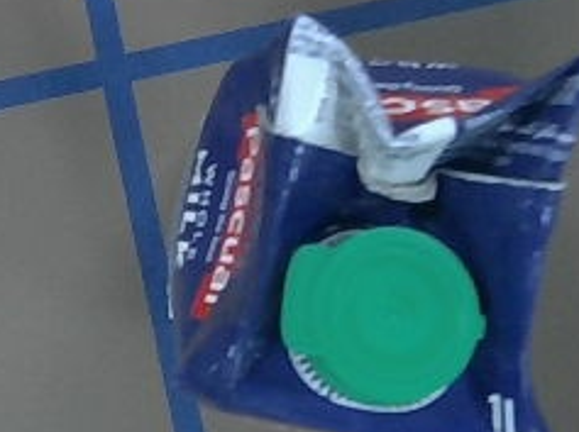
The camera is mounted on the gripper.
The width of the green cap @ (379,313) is 3.6 cm.
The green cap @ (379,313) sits 20.4 cm from the camera.
